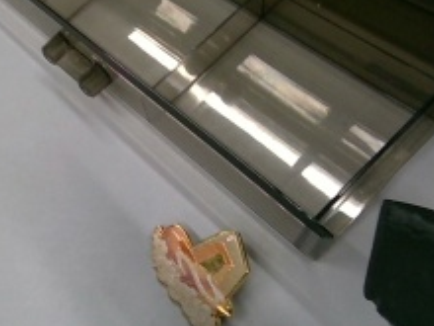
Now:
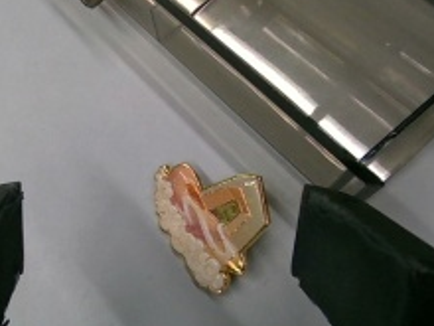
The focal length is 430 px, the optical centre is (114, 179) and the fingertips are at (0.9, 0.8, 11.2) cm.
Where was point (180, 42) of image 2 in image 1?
[166, 123]
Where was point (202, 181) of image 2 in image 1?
[192, 238]
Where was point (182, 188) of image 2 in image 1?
[175, 245]
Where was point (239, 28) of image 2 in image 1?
[213, 112]
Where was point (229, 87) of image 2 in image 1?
[209, 160]
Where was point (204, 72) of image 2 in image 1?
[188, 147]
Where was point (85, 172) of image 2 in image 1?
[91, 235]
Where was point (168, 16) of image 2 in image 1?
[154, 104]
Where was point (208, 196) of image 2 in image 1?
[197, 251]
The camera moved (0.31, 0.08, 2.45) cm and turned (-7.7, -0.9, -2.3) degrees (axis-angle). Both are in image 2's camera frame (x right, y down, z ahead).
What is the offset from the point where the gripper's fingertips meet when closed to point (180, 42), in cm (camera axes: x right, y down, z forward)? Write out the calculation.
In image 1: (166, 123)
Lens distortion: small
With the camera's turn undone = (166, 123) rotated by (7.7, 0.9, 2.3) degrees = (178, 65)
Shift in y = 65 - 42 = 23 px
Pixels from centre = 65 - 179 = -114 px
Depth = (focal length · move down - pixels from centre · move ahead) / shift = (430 · 0.08 - (-114) · 2.45) / 23 = (34.4 - (-279.3)) / 23 = 313.7 / 23 = 13.6 cm
Right of the camera = (x - centre x) · depth / focal length = (180 - 114) · 13.6 / 430 = 2.1 cm
Down from the camera = (y - centre y) · depth / focal length = (42 - 179) · 13.6 / 430 = -4.3 cm
From the fingertips = (right, down, depth) - fingertips = (2.1, -4.3, 13.6) - (0.9, 0.8, 11.2) = (1.2, -5.1, 2.4) cm
Is that point where the fingertips would close? no
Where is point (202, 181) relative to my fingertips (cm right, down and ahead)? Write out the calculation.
In image 1: (192, 238)
Lens distortion: small
With the camera's turn undone = (192, 238) rotated by (7.7, 0.9, 2.3) degrees = (197, 183)
Shift in x = 197 - 202 = -5 px, too small to triangulate
Depth by eye ≈ 12.8 cm
Right of the camera = (x - centre x) · depth / focal length = (202 - 114) · 12.8 / 430 = 2.6 cm
Down from the camera = (y - centre y) · depth / focal length = (181 - 179) · 12.8 / 430 = 0.1 cm
From the fingertips = (right, down, depth) - fingertips = (2.6, 0.1, 12.8) - (0.9, 0.8, 11.2) = (1.7, -0.7, 1.6) cm
Is that point where the fingertips would close? no
